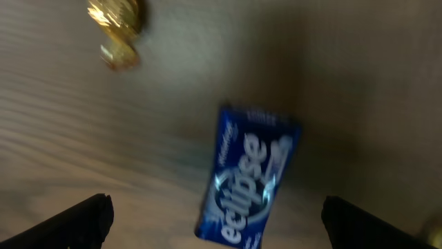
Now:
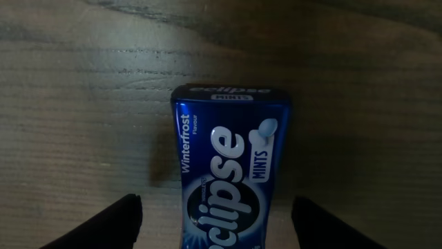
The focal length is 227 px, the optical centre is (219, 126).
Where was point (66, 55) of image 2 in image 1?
out of view
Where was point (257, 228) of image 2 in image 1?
on the gripper
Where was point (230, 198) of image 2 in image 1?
moved
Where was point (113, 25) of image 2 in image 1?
out of view
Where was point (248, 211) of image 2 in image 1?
on the gripper
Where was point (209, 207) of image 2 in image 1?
moved
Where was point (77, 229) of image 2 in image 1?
on the gripper
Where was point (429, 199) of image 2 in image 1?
out of view
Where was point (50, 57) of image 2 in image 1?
out of view
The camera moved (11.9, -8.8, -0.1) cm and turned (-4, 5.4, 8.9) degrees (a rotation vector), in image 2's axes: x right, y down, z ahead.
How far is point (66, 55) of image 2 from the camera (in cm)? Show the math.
In image 1: out of view, so can't triangulate
Depth by eye ≈ 8.5 cm
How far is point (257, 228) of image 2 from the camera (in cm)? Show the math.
In image 1: it moves with the camera, so can't triangulate
Depth by eye ≈ 6.6 cm
